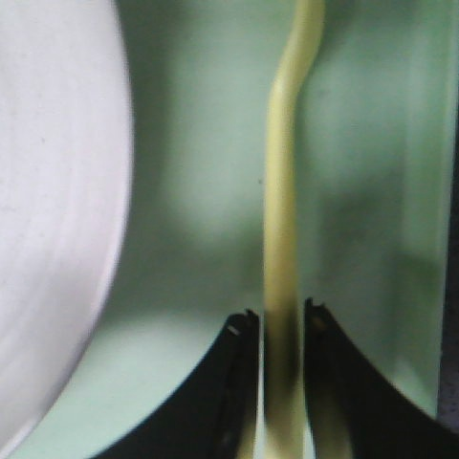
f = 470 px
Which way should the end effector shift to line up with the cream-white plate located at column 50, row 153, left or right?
Confirmed: left.
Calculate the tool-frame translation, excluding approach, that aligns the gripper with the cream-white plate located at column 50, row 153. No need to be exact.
Move 6 cm to the left and 4 cm up.
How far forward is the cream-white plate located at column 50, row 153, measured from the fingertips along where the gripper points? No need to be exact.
3 cm in the pointing direction.
